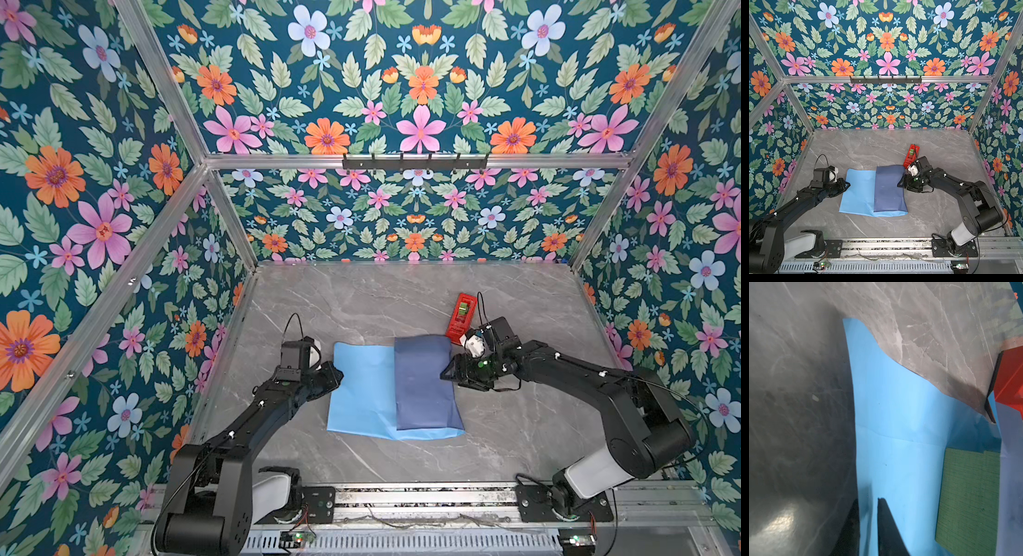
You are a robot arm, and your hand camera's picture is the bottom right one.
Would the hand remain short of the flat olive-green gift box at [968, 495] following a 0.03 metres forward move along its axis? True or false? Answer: true
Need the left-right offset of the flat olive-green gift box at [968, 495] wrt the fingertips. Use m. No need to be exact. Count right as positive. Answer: +0.12
